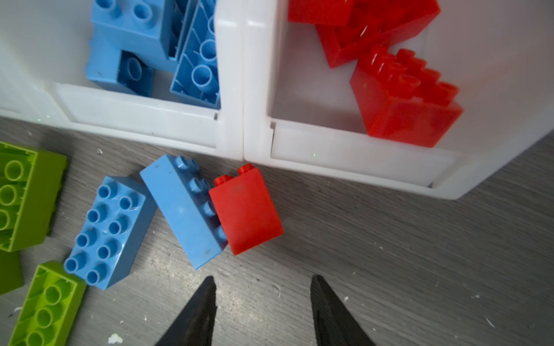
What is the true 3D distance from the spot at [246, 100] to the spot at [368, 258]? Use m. 0.128 m
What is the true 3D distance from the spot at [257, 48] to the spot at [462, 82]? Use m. 0.111 m
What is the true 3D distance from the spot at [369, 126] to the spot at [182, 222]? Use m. 0.112 m
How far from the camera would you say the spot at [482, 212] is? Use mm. 133 mm
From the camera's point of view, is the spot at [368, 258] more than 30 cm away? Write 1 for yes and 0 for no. 0
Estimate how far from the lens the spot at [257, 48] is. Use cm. 7.0 cm
